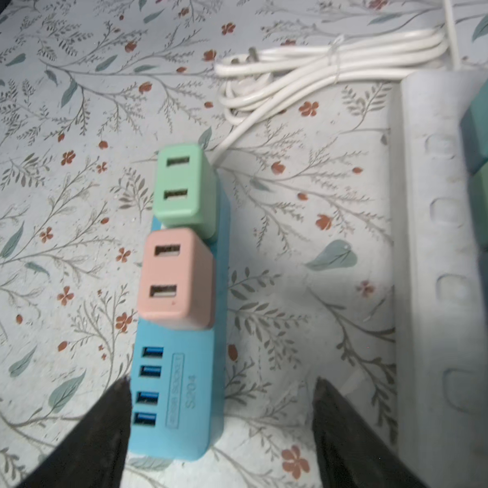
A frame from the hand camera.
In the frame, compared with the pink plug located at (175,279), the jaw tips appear lower.
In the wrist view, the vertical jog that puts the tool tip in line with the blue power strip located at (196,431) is 6cm down.
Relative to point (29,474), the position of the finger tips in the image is higher.
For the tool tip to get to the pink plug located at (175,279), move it 2cm left, 2cm up and 4cm forward.
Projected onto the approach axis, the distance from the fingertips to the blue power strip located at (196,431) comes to 2cm.
